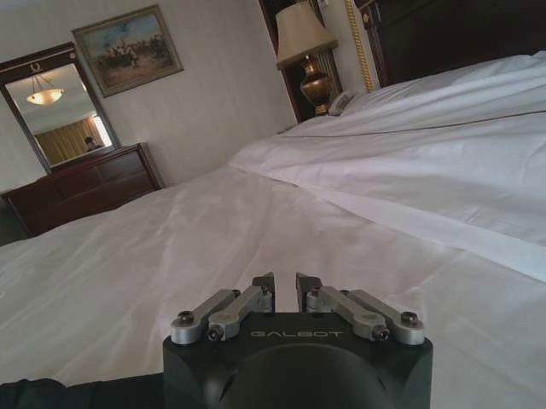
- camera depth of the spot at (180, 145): 3.42 meters
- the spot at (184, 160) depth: 3.46 meters
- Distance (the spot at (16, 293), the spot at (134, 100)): 2.91 meters
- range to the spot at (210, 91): 3.39 meters
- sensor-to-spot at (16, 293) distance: 0.70 meters
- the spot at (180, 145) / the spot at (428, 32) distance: 2.53 meters
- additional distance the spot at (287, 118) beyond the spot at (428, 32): 2.16 meters
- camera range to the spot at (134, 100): 3.23 meters
